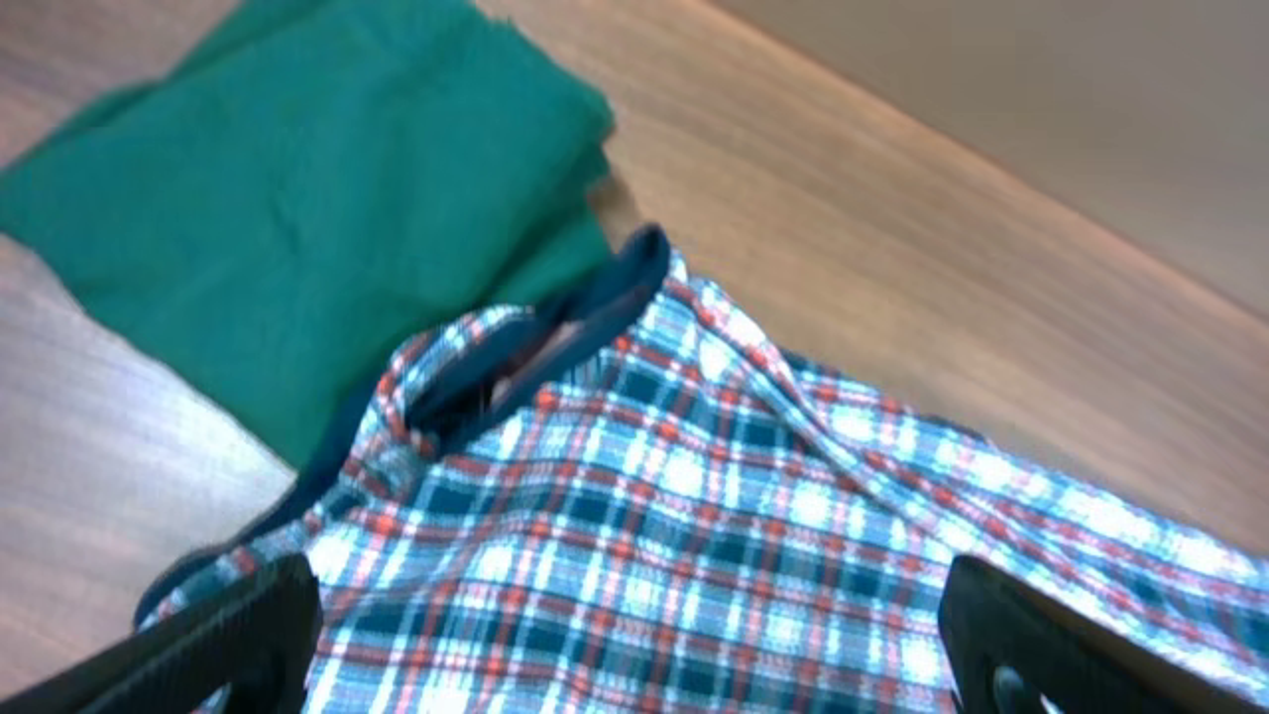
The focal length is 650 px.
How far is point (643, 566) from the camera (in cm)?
34.7
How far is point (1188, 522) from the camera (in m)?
0.447
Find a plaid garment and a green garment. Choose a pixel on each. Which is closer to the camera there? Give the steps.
Plaid garment: pixel (677, 546), depth ≈ 35.5 cm
Green garment: pixel (298, 199), depth ≈ 30.5 cm
Depths: 30.5 < 35.5
Closer to the camera: green garment
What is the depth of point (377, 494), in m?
0.322
